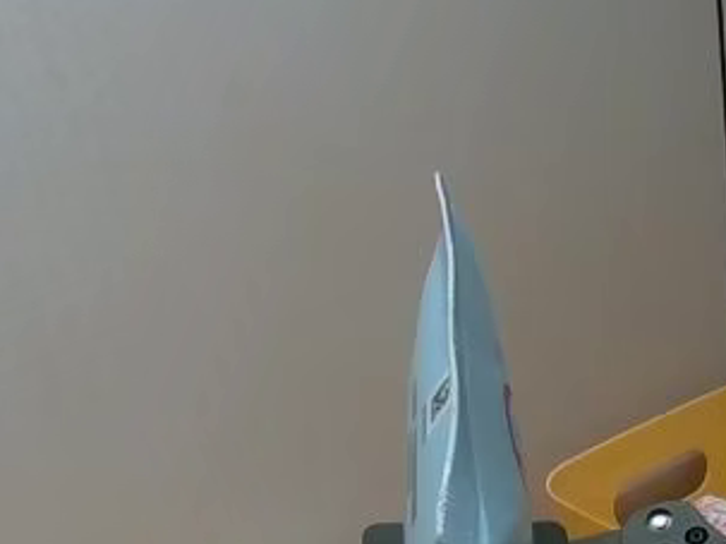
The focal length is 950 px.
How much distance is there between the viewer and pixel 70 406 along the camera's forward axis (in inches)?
15.41

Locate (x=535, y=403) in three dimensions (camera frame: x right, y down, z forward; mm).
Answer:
(95, 73, 511)

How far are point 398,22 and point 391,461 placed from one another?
0.687 ft

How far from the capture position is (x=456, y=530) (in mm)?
136

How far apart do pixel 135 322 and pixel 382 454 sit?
0.141 meters

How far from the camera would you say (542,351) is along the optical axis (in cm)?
51.0

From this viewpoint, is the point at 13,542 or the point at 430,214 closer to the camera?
the point at 13,542

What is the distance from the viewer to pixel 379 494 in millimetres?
468

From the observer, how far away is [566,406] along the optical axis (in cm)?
52.3

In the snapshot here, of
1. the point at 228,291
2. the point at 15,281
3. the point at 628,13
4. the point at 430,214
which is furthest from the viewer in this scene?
the point at 628,13

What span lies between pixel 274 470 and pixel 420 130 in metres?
0.175

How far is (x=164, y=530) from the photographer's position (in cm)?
41.6

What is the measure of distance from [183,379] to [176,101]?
0.381 feet

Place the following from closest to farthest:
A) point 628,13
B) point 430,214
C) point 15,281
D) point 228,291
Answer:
1. point 15,281
2. point 228,291
3. point 430,214
4. point 628,13

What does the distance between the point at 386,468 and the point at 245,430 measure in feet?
0.264

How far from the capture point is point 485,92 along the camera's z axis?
1.551ft

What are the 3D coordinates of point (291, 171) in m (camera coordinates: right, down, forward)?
(-0.031, -0.043, 0.428)

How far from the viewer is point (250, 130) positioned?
0.416m

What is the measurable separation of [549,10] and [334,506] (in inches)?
10.64

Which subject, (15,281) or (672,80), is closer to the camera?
(15,281)

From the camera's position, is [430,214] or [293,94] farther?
[430,214]

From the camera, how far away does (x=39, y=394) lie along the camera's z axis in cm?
38.5

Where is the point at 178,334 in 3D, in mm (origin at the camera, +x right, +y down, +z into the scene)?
(-78, 27, 410)
